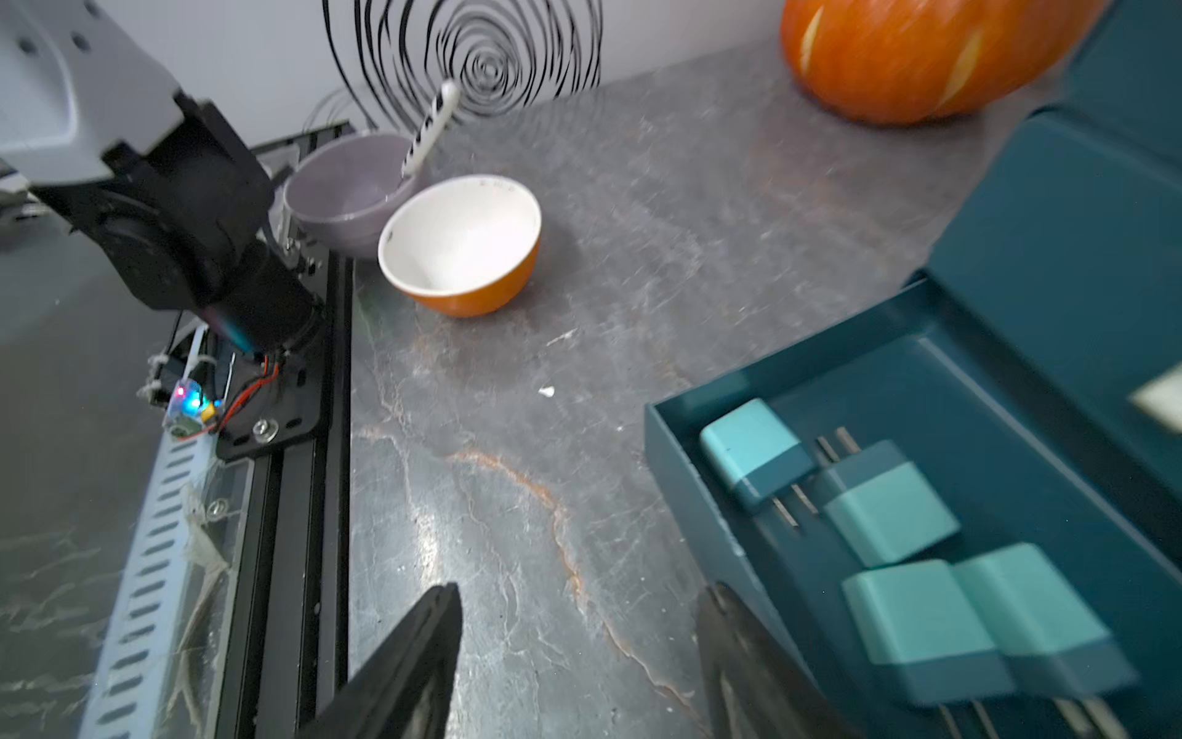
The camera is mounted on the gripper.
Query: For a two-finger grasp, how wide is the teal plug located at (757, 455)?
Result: around 4.3 centimetres
